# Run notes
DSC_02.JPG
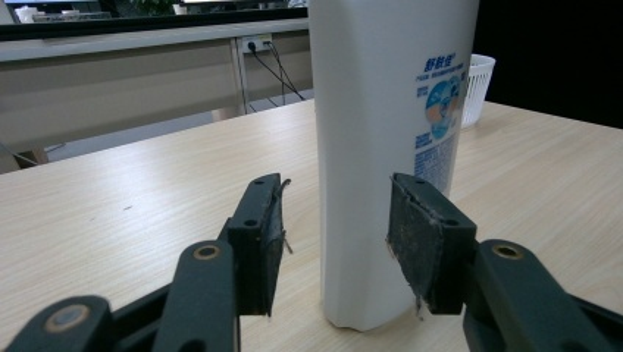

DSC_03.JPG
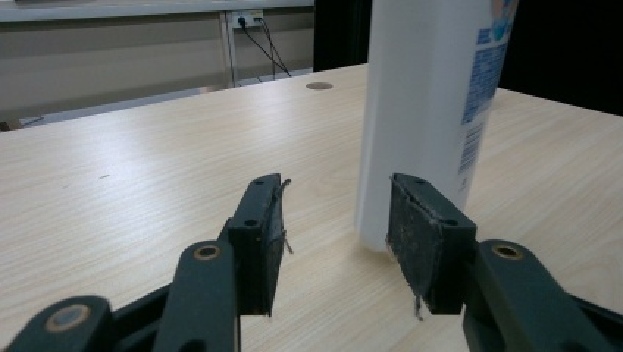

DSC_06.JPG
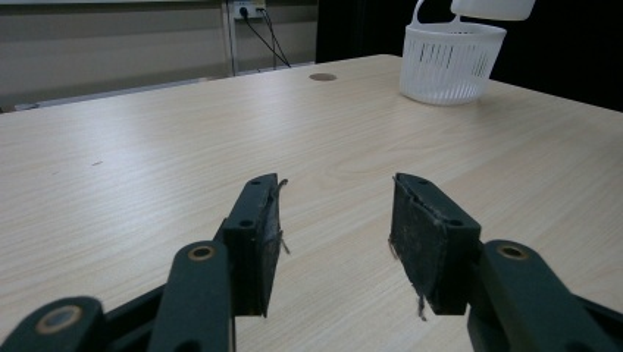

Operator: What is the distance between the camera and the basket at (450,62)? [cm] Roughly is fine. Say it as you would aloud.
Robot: Forty-one centimetres
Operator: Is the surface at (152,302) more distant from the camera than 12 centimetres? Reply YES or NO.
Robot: NO
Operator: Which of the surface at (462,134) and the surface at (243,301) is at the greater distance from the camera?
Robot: The surface at (462,134)
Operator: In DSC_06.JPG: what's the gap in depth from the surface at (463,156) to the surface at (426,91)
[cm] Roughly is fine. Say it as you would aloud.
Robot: Twelve centimetres
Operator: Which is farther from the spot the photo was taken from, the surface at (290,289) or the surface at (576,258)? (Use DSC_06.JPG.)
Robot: The surface at (576,258)
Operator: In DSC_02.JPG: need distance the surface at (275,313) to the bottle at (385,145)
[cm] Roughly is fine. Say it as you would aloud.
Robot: Fourteen centimetres
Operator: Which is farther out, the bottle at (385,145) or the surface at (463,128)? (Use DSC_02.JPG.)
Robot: The surface at (463,128)
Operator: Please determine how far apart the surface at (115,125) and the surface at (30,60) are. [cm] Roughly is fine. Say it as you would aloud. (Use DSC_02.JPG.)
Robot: Thirty-four centimetres
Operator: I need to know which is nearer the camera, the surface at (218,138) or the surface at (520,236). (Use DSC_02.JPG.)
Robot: The surface at (520,236)
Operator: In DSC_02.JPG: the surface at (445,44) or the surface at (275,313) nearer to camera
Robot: The surface at (445,44)
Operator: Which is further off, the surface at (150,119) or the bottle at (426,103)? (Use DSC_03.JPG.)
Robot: The surface at (150,119)
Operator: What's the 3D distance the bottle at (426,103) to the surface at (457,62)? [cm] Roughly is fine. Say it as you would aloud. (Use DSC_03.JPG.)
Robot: Two centimetres
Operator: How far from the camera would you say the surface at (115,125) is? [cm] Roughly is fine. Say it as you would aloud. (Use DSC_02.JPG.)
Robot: One hundred thirty-six centimetres
